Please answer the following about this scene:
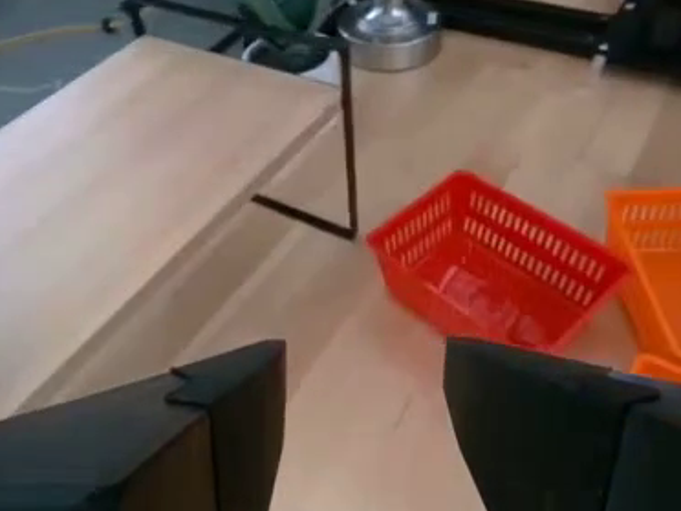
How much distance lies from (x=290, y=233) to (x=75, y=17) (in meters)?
2.195

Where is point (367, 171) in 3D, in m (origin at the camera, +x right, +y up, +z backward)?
(0.025, 0.084, -0.603)

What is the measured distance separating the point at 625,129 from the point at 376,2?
1.052 ft

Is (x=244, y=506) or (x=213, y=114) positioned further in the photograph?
(x=213, y=114)

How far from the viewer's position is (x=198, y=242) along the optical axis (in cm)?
33.1

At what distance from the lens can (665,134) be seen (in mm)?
622

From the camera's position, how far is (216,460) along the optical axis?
0.062m

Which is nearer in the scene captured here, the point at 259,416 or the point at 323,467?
the point at 259,416

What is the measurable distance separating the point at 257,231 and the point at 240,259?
3.7 cm

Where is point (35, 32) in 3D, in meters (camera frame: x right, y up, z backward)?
(-1.167, 0.853, -2.202)

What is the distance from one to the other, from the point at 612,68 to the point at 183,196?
57.6cm

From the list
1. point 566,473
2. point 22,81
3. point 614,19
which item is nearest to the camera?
point 566,473

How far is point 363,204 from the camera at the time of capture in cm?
56.7

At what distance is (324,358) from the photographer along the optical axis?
447mm

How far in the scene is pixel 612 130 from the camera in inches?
24.77

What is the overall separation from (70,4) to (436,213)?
7.930 ft

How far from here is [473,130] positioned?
642 millimetres

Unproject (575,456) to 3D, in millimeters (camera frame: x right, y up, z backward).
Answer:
(26, -23, -67)

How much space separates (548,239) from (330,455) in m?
0.229

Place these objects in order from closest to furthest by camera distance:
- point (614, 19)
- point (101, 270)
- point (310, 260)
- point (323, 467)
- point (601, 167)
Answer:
point (101, 270)
point (323, 467)
point (310, 260)
point (601, 167)
point (614, 19)

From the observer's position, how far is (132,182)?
14.46 inches

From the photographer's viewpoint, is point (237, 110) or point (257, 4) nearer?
point (237, 110)

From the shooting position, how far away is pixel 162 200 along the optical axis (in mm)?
352
